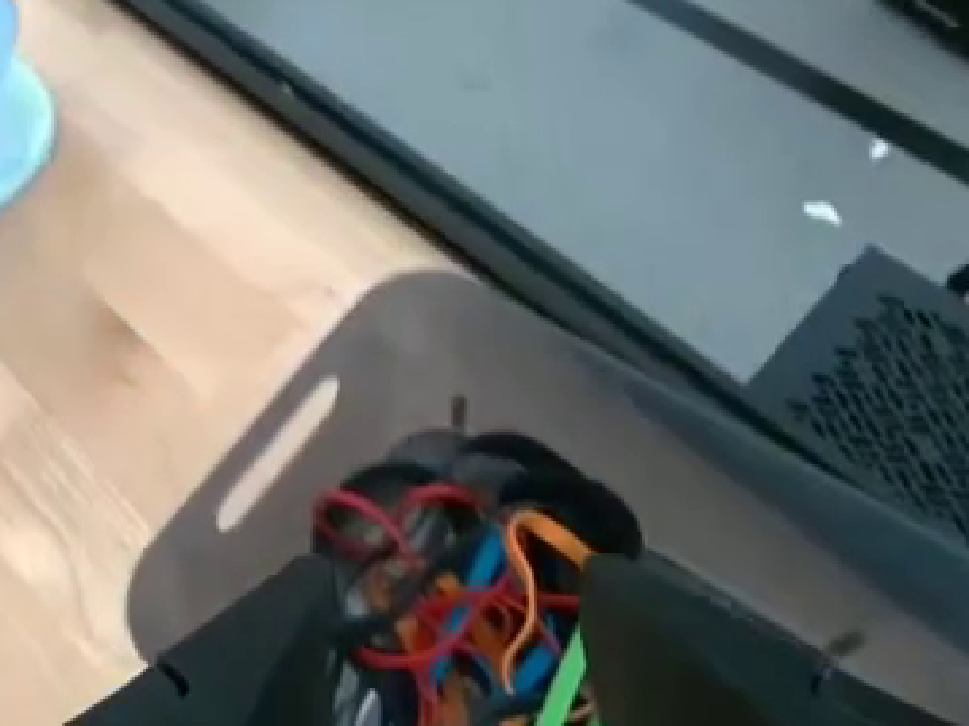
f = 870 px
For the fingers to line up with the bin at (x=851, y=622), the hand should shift 0.139 meters right.
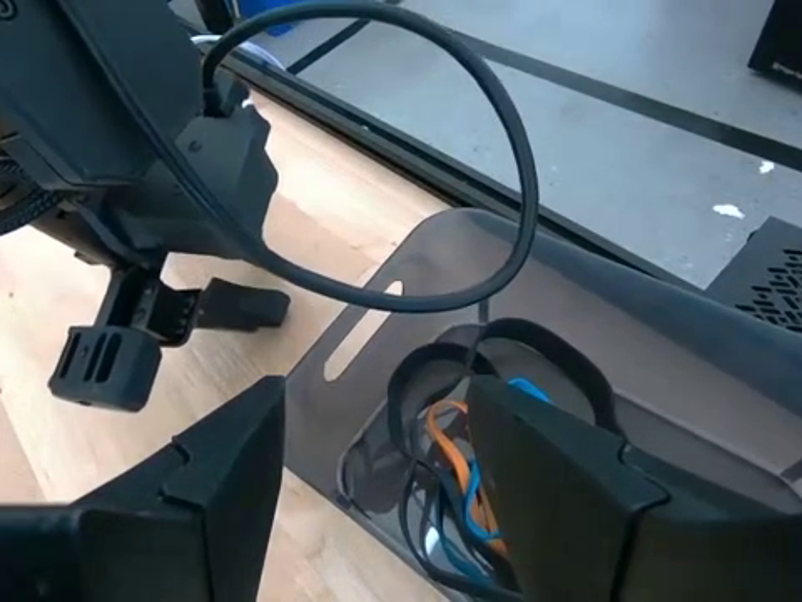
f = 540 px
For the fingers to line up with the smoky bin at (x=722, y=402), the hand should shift 0.162 meters right.
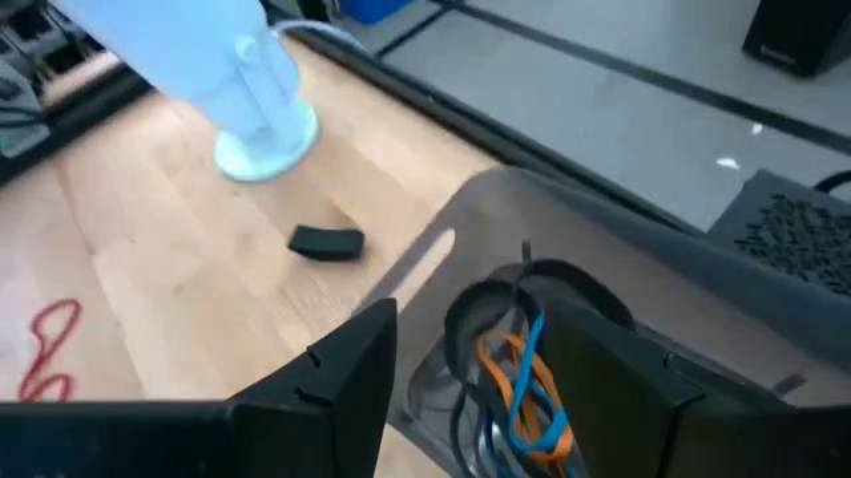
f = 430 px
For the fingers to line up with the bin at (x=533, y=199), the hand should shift 0.047 meters right.
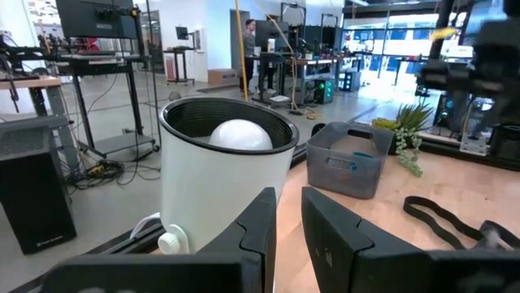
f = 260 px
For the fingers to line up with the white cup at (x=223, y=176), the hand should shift 0.035 meters left.
